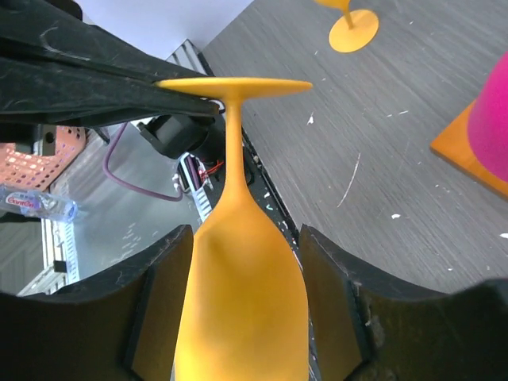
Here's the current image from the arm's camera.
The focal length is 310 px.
The forward distance from the fingertips along the gripper's pointing direction to the pink bowl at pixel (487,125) is 5.9 centimetres.
The sideways correction needed to align the end effector with the pink bowl is 13.6 centimetres right.
